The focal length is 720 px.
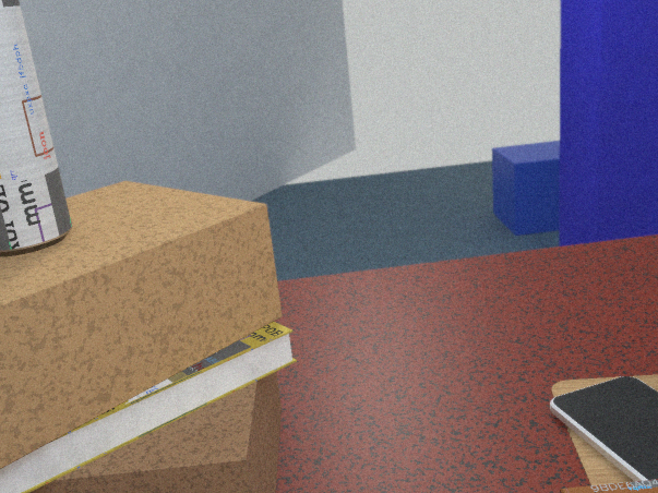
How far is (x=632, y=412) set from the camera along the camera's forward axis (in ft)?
1.595

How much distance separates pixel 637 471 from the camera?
0.430m

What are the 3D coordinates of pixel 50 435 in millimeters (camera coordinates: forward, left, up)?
(349, 134, -91)

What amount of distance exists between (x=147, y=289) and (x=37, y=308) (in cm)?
5.9

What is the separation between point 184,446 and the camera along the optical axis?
372 mm

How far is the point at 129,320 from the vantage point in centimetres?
37.2

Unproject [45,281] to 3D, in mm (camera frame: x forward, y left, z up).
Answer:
(342, 134, -17)

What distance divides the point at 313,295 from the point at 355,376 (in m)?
0.181

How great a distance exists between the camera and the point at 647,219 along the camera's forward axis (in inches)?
85.82

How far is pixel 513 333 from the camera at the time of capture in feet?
2.072

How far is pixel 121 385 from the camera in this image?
1.230 feet

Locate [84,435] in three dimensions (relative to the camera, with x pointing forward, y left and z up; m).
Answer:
(0.365, 0.123, -0.095)

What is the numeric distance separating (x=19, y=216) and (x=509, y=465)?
330 mm

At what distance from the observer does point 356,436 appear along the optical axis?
51.1cm

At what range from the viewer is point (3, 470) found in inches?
13.45

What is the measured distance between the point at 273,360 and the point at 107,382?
0.340 feet
